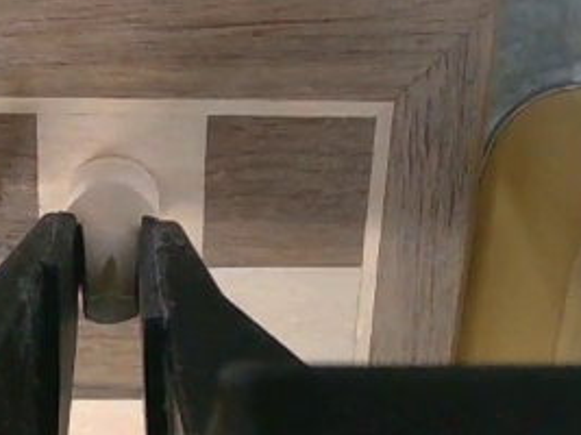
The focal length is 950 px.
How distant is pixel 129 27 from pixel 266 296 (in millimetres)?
59

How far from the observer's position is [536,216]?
18.5cm

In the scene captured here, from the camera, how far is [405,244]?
0.187 metres

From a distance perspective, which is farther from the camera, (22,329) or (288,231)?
(288,231)

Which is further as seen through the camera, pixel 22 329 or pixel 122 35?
pixel 122 35

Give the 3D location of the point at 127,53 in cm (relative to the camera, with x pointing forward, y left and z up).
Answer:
(16.4, 2.9, 2.9)

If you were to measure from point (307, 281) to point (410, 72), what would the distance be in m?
0.045

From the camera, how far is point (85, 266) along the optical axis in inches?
5.76

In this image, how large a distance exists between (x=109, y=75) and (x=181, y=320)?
0.257 feet

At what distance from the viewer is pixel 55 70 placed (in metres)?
0.163

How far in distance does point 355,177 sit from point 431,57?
0.085ft

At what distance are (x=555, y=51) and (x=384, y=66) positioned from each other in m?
0.050

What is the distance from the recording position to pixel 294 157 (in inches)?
6.95

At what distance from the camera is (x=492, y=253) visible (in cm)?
19.8

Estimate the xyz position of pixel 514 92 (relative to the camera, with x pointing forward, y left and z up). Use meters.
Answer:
(0.206, -0.046, 0.027)

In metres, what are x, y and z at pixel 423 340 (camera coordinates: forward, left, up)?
(0.196, -0.025, -0.024)

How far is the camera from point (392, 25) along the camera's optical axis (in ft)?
0.557

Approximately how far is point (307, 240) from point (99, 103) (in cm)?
4.8

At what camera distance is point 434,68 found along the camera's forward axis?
0.571 feet

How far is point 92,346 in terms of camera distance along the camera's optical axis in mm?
185
